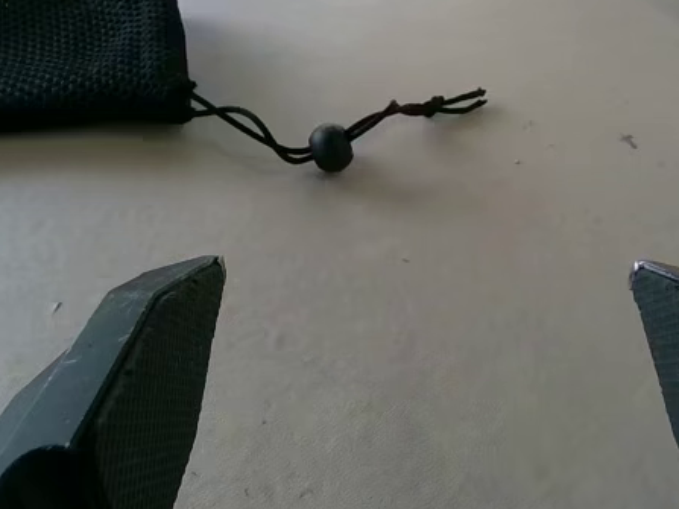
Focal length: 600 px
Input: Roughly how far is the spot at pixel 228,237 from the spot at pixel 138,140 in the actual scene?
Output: 2.0 inches
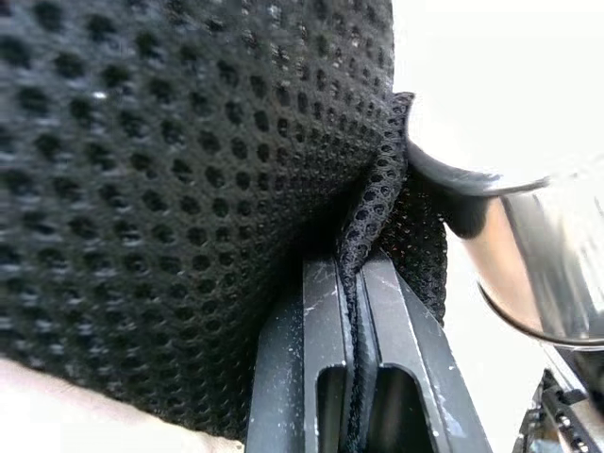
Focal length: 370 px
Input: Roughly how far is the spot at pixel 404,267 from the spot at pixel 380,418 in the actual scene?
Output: 1.7 inches
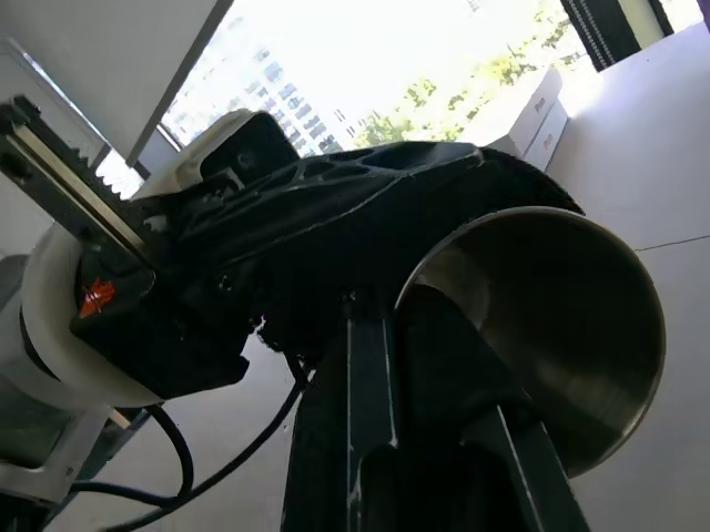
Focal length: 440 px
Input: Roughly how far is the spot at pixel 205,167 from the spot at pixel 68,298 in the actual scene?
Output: 2.3 inches
